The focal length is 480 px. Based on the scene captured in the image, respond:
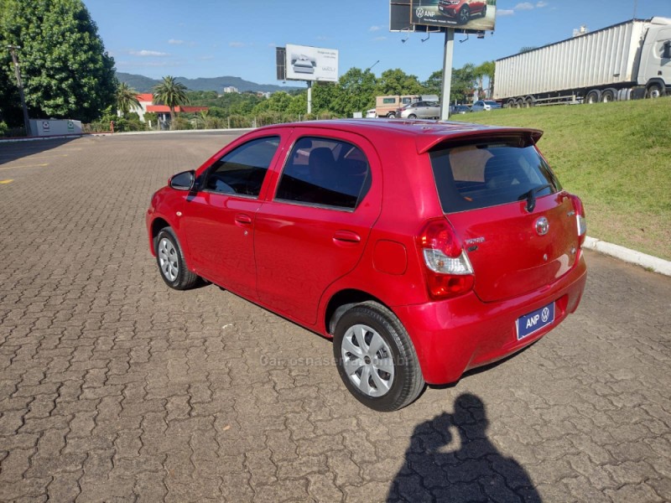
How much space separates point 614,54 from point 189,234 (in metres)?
25.7

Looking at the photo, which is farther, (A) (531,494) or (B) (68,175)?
(B) (68,175)

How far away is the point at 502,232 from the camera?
279 centimetres

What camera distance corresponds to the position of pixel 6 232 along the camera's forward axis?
25.2ft

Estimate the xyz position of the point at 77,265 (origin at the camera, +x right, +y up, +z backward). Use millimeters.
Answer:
(-3260, -175, -6035)

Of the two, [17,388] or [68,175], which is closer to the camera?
[17,388]

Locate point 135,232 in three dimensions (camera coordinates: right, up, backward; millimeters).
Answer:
(-3243, 306, -7742)

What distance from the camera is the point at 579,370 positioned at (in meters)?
3.49

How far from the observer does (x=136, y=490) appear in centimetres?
241

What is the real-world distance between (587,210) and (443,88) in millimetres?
21919

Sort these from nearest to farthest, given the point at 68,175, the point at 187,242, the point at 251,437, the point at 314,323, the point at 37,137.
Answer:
the point at 251,437, the point at 314,323, the point at 187,242, the point at 68,175, the point at 37,137

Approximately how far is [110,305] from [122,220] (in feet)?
14.0

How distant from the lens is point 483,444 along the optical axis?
108 inches

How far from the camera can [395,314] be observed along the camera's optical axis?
2.79 m

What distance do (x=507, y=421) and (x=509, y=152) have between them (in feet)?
5.69

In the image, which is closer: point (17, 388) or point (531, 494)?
point (531, 494)

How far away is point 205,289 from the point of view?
5148mm

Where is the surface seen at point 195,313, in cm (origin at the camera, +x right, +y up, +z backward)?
(-134, -59, -454)

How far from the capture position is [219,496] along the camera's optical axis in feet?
7.80

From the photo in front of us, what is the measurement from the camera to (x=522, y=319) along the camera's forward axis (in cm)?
295

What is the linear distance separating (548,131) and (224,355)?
1330 cm

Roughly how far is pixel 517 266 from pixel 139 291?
3.94 meters

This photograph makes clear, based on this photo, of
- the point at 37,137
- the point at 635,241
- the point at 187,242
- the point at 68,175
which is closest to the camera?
the point at 187,242
